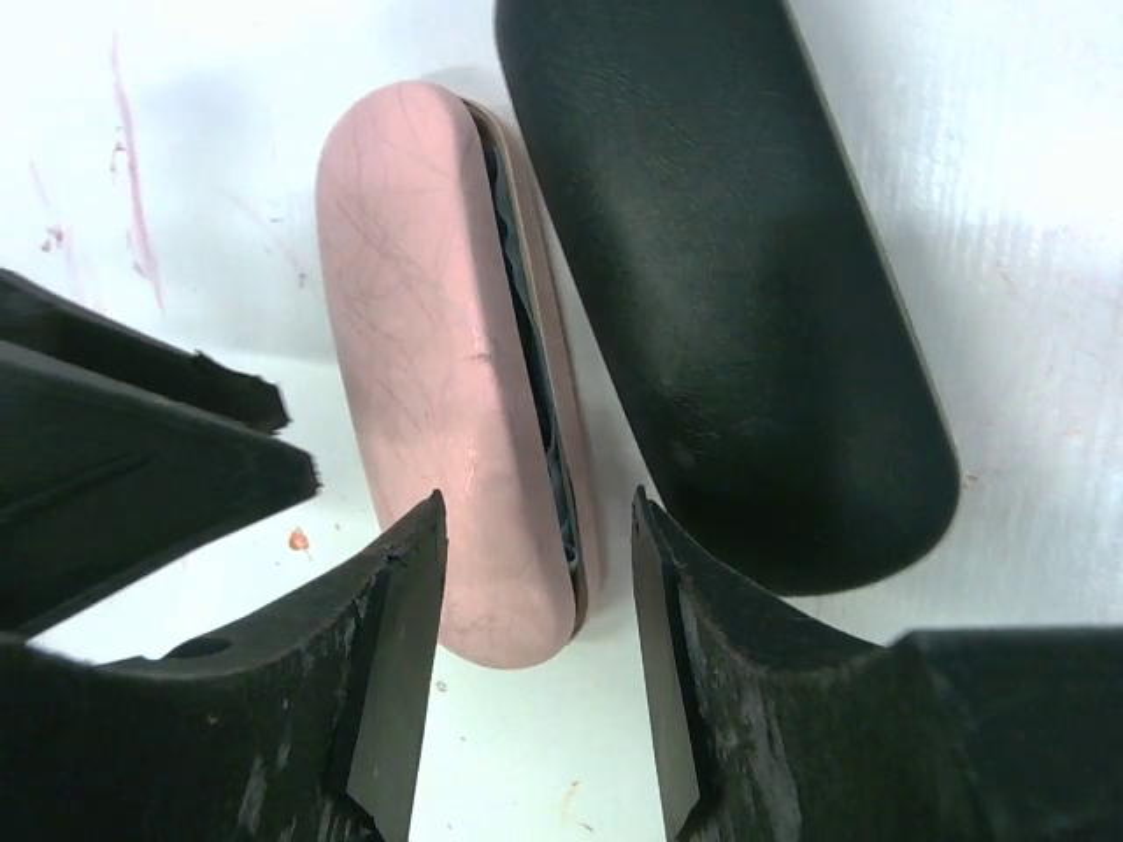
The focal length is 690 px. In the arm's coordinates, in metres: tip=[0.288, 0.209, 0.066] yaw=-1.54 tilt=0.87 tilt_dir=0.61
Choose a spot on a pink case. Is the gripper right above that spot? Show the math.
Pink case: pixel (411, 253)
Where the gripper would land: (644, 467)
Gap right in the image ~ -0.045 m
Gap up in the image ~ 0.057 m
Image right, in the arm's axes = (cos(yaw), sin(yaw)) = (cos(-1.54), sin(-1.54)) = (0.031, -1.000)
Image up, in the arm's axes = (-sin(yaw), cos(yaw)) = (1.000, 0.031)
Move = gap right * image right + gap up * image up = -0.045 * (0.031, -1.000) + 0.057 * (1.000, 0.031) = (0.056, 0.047) m
Goal = tip + move = (0.288, 0.209) + (0.056, 0.047) = (0.344, 0.256) m
Distance to move = sqrt(0.056**2 + 0.047**2) = 0.073 m
Lined up (within 0.02 m)? 0.073 >= 0.02, so no
